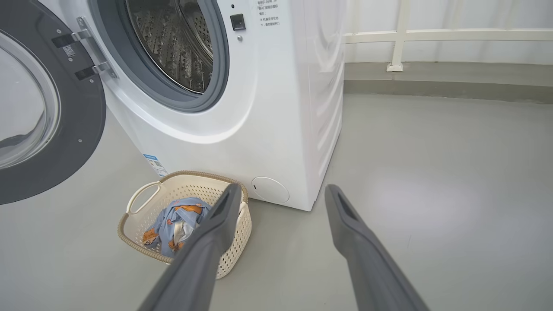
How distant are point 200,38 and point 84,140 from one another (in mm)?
426

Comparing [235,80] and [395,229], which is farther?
[395,229]

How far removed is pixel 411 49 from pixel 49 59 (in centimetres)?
136.3

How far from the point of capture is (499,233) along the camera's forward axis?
44.7 centimetres

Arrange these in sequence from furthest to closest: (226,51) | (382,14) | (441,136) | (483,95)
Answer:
(382,14) → (483,95) → (441,136) → (226,51)

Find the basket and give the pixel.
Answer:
(143,203)

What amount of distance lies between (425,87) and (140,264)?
3.999ft

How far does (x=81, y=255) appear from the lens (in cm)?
58.6

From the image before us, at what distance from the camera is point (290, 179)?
1.601 feet

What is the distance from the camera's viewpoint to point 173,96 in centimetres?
51.0

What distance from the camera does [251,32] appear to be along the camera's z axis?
12.56 inches

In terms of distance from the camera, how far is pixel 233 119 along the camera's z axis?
17.94 inches

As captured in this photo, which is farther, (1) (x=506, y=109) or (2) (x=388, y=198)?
(1) (x=506, y=109)

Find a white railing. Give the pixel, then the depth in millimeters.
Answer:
[397,38], 966 millimeters

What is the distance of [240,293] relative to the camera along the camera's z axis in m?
0.445

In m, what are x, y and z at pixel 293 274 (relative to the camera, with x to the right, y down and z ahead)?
(0.036, 0.257, 0.458)

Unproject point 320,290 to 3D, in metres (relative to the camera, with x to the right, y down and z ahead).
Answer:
(0.088, 0.272, 0.426)

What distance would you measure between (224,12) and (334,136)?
0.487 meters

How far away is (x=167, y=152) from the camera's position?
2.051 feet

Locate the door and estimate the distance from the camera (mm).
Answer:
[64,129], 466 mm
